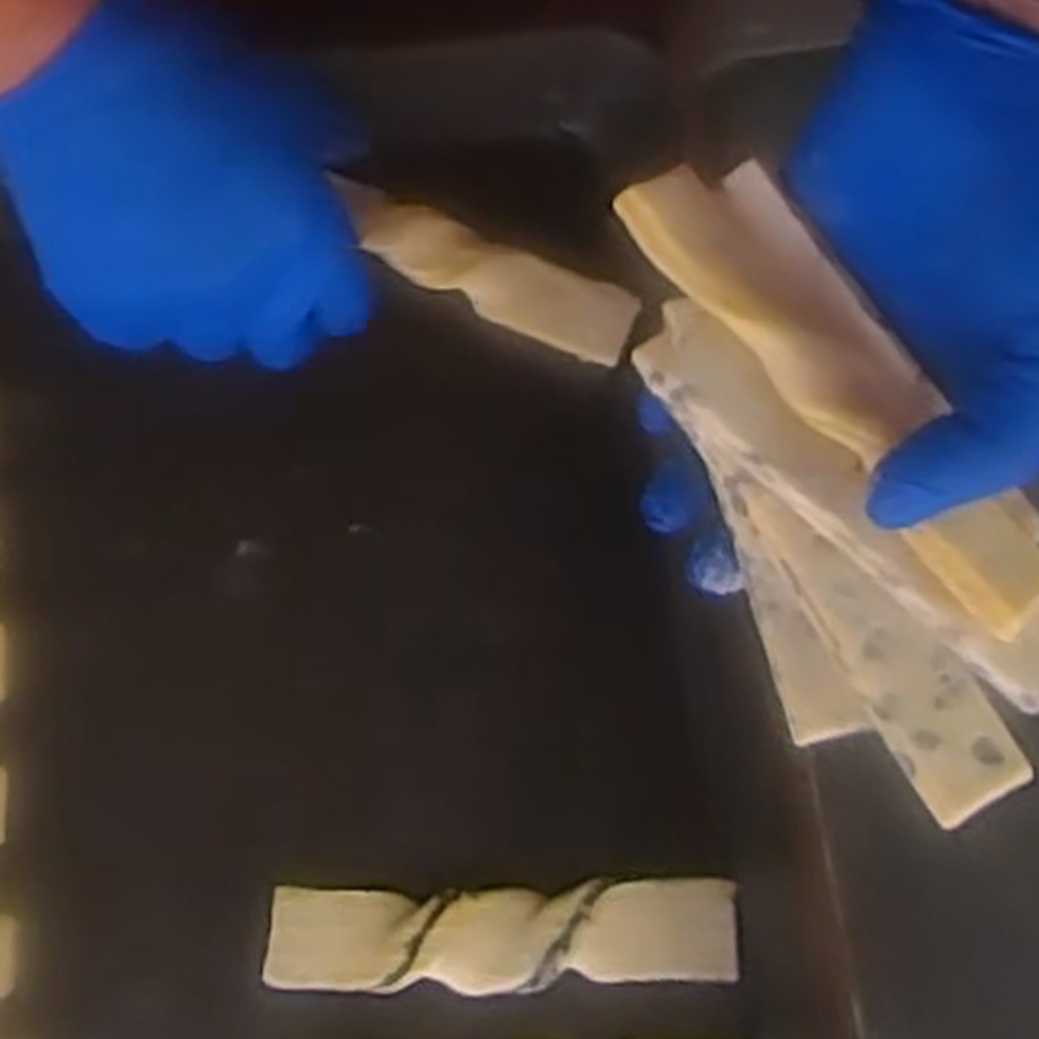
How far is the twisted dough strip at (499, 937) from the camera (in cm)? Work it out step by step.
Opposite edges: (265, 946), (736, 934)
Real size ≈ 14.6 cm
Size in pixels = sqrt((736 - 265)^2 + (946 - 934)^2) = 471 px
Focal length ≈ 1400 px
Depth = focal length * real size / size in pixels = 1400 * 14.6 / 471 = 43.4 cm
